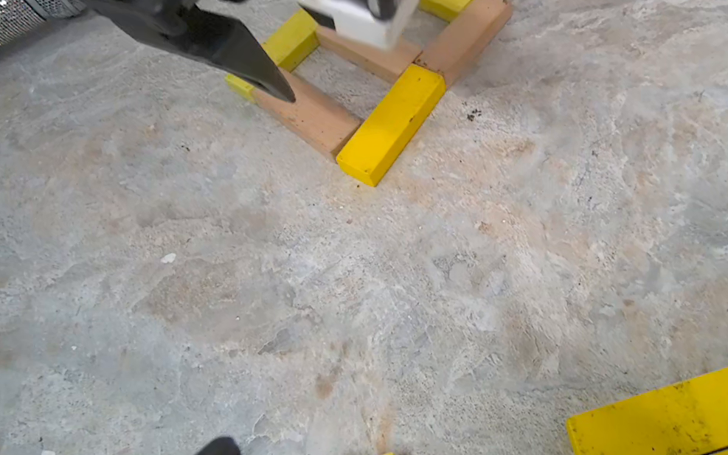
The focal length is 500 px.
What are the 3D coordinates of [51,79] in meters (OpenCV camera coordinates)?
(-0.254, -0.121, 0.481)

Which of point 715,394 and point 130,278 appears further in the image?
point 130,278

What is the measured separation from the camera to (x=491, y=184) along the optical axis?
31.3cm

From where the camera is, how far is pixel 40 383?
34.3cm

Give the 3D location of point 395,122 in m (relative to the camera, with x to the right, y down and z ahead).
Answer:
(0.024, -0.068, 0.343)

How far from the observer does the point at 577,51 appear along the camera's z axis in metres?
0.342

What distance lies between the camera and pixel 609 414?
22.5 centimetres

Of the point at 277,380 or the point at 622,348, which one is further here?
the point at 277,380

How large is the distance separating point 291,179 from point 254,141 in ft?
0.160

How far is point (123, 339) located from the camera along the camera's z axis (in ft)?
1.115

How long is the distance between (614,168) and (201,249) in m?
0.271

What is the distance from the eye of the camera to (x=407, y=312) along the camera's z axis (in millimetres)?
293

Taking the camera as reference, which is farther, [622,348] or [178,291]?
[178,291]

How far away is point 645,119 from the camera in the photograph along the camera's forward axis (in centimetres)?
30.0

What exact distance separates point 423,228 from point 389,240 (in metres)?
0.022

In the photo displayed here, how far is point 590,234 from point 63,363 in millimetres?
317

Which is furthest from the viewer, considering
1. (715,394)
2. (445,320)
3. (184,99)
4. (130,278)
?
(184,99)

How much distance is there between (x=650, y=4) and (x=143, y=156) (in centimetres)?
40.2

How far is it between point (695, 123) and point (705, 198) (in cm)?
5.5

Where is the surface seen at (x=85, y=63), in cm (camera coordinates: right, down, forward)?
(-23.0, -13.5, 48.1)

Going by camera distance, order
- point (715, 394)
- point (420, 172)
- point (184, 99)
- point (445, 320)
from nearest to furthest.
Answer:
point (715, 394) < point (445, 320) < point (420, 172) < point (184, 99)

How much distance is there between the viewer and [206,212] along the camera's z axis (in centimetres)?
36.8

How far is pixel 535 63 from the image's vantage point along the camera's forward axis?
1.143 ft
